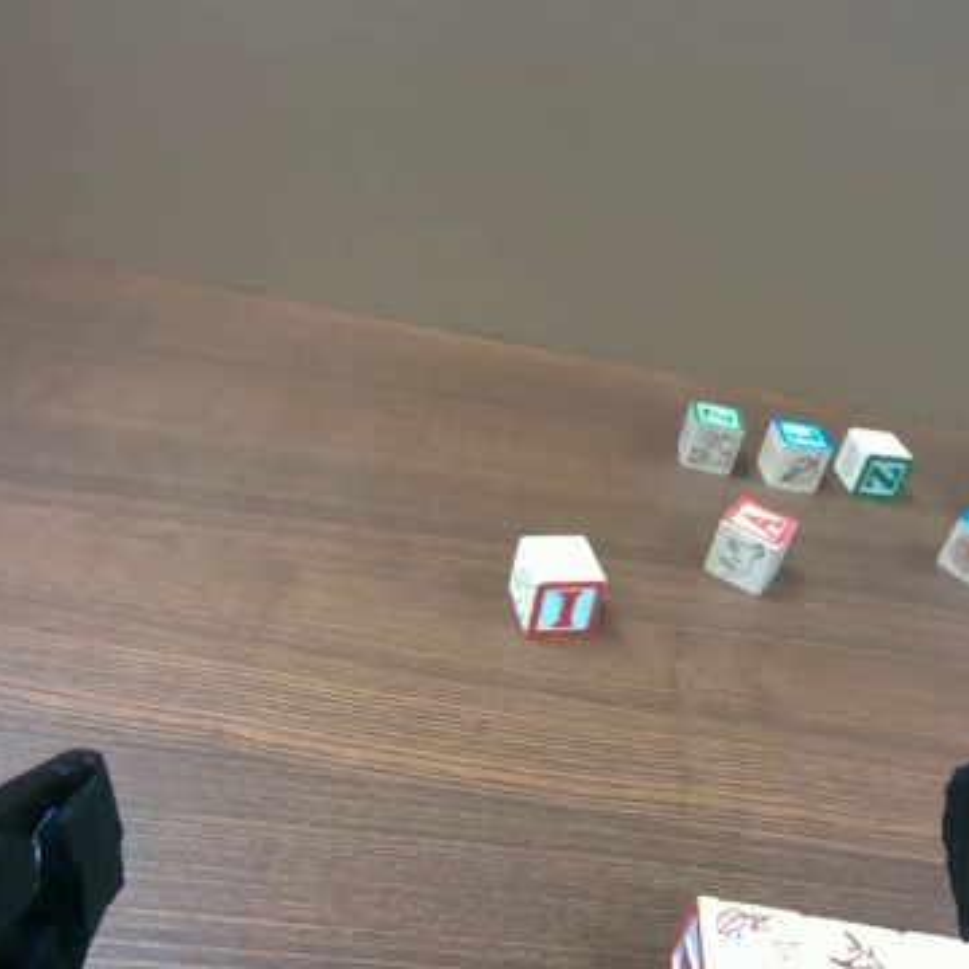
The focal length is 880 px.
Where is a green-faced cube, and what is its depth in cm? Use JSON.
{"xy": [873, 467], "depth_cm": 51.2}
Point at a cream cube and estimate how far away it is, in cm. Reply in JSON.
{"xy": [752, 539], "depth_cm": 40.7}
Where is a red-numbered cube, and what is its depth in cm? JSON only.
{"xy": [555, 574], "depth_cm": 35.1}
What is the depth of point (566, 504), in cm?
45.2
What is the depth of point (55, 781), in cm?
8.3
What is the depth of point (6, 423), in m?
0.421
